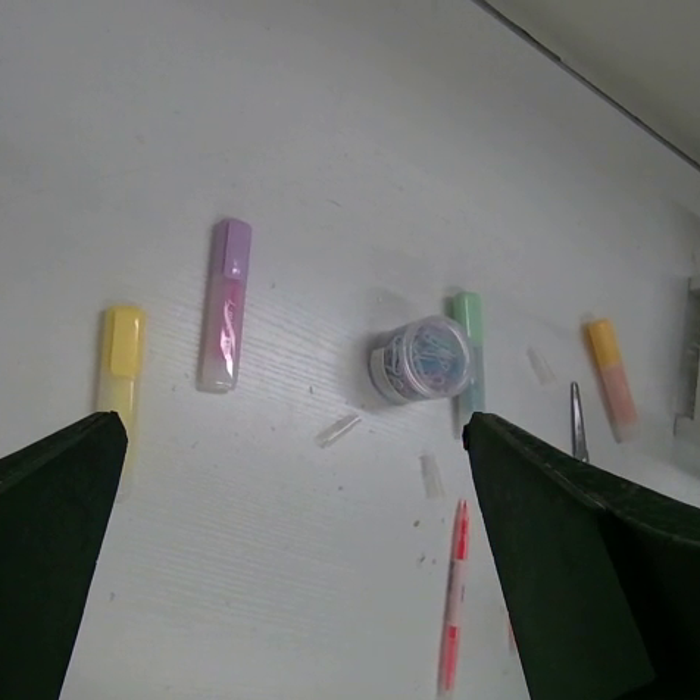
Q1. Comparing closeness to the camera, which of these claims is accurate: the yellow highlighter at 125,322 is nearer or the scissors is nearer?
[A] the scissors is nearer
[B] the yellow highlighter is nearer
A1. B

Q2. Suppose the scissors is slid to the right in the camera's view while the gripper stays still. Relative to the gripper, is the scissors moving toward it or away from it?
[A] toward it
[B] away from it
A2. B

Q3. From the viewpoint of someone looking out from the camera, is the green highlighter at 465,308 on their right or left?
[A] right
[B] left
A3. A

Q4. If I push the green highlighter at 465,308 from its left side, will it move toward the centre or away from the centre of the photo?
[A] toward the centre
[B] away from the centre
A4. B

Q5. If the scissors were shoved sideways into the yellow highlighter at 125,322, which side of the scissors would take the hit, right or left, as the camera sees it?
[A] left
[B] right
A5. A

